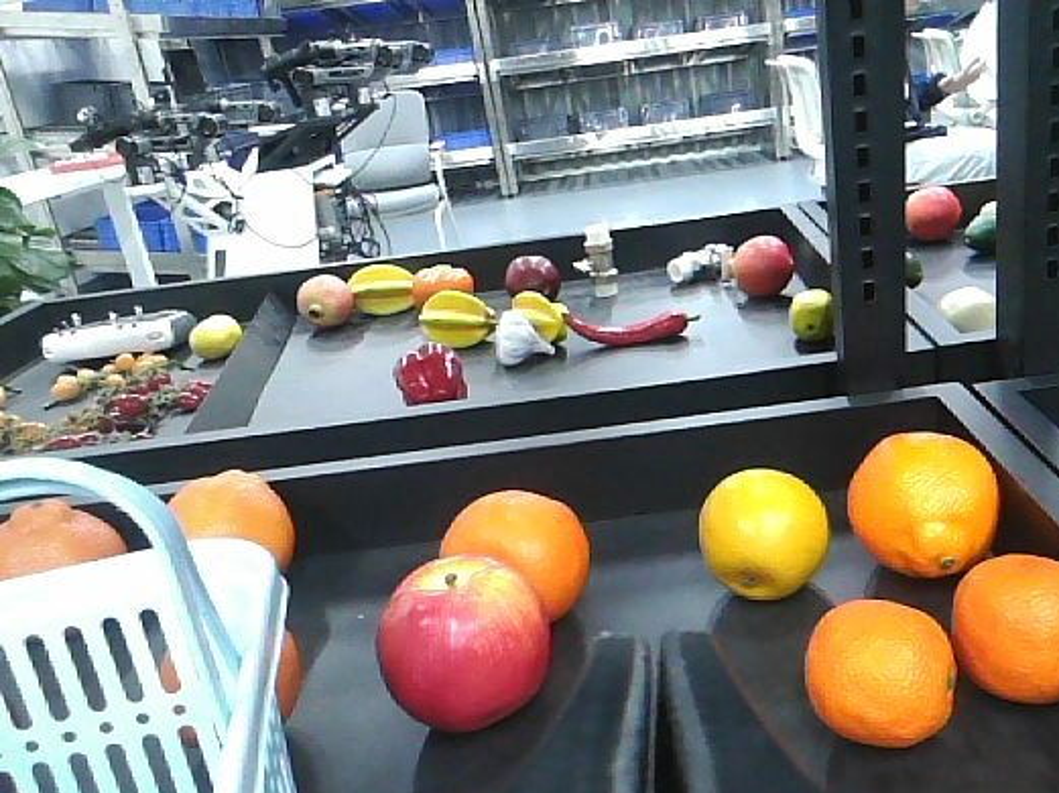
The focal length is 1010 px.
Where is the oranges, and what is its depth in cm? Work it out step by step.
Position in the image: (881, 672)
Opposite edges: (805, 674), (956, 674)
Span in pixels = 956 − 805 = 151 px
True span ≈ 7.2 cm
Distance = focal length × true span / span in pixels = 1010 × 7.2 / 151 = 48.2 cm
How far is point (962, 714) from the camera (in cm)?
52.7
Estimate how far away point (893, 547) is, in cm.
62.9
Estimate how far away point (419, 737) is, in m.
0.572
